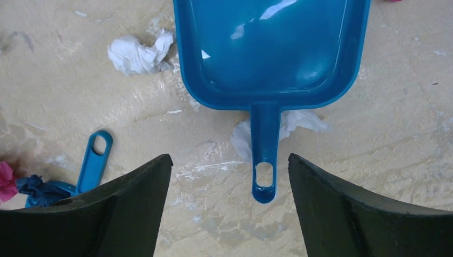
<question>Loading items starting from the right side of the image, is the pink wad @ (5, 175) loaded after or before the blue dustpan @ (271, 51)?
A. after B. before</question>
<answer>A</answer>
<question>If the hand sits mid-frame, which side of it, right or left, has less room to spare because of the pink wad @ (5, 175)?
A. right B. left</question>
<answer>B</answer>
